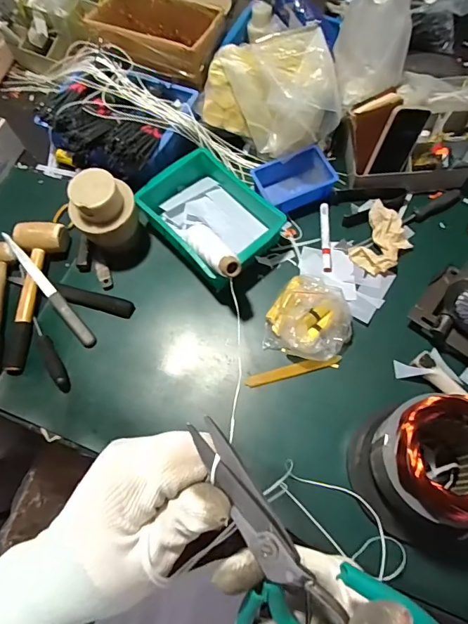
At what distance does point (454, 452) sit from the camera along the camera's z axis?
23.40 inches

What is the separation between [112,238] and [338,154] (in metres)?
0.494

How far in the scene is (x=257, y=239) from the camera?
2.373 feet

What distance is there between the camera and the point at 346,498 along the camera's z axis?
62.3 centimetres

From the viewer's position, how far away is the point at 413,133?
0.736 metres

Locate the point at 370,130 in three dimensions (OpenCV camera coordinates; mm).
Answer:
(240, -319, 729)

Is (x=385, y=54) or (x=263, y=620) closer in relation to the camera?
(x=263, y=620)

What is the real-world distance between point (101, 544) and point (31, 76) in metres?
1.146

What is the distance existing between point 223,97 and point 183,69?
0.423 feet

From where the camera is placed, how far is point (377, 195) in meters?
0.820

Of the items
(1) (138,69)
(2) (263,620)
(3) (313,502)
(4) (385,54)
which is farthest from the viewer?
(1) (138,69)

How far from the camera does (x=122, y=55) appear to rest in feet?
2.889

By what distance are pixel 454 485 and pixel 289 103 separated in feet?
2.153

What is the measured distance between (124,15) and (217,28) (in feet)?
0.707

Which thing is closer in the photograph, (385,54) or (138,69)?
(385,54)

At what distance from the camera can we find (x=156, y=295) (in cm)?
79.0

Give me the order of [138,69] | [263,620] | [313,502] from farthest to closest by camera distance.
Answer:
[138,69]
[313,502]
[263,620]

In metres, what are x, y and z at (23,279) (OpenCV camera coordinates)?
(-0.403, -0.063, 0.794)

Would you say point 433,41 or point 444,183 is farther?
point 433,41

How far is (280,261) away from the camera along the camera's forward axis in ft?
2.593

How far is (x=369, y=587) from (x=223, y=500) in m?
0.074

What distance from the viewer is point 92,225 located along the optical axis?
0.717 metres

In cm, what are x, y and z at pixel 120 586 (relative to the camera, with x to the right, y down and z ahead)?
(-5.5, 13.3, 20.2)
